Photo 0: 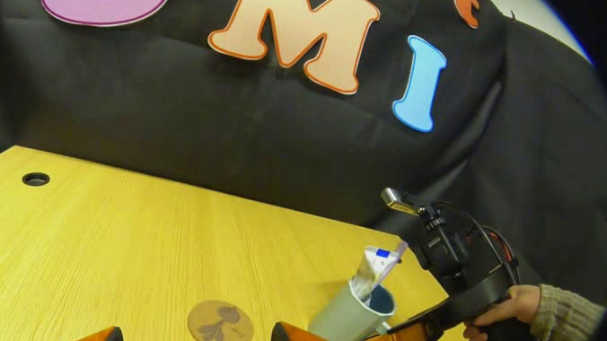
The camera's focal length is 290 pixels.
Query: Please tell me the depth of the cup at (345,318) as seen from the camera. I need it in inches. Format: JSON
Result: {"result_in": 12.7}
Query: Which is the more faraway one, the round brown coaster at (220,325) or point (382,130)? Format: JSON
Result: {"result": "point (382,130)"}
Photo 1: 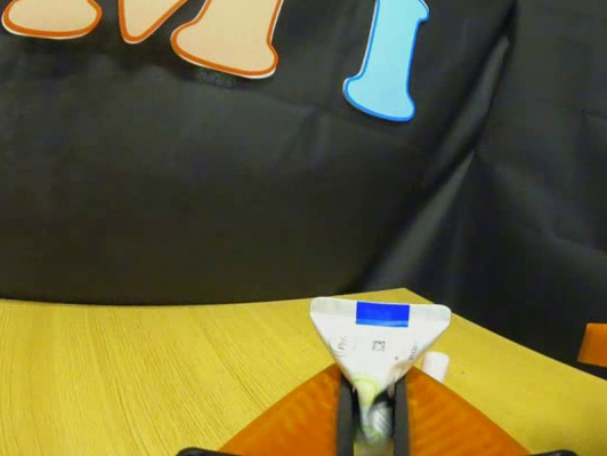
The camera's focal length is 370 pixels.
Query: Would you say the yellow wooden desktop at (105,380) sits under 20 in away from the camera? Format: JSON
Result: {"result": true}
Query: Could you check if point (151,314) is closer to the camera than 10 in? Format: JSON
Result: {"result": false}
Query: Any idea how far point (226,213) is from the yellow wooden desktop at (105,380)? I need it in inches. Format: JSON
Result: {"result_in": 11.1}
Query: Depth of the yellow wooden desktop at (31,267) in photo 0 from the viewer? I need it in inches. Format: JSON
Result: {"result_in": 8.2}
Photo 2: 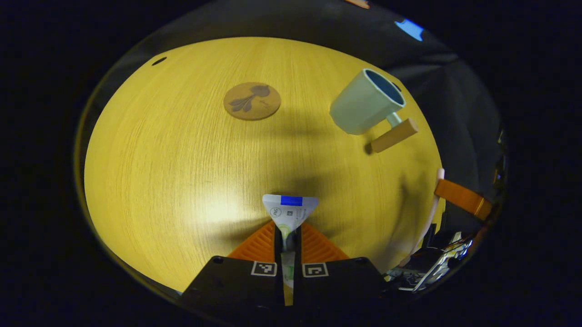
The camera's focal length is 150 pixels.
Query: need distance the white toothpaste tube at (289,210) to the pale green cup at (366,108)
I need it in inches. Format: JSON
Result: {"result_in": 6.0}
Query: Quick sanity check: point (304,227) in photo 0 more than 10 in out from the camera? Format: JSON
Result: {"result": true}
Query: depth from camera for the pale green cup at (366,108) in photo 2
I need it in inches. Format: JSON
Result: {"result_in": 5.6}
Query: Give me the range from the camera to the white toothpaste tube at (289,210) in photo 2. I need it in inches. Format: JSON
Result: {"result_in": 4.6}
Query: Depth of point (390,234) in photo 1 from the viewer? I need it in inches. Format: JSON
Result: {"result_in": 26.3}
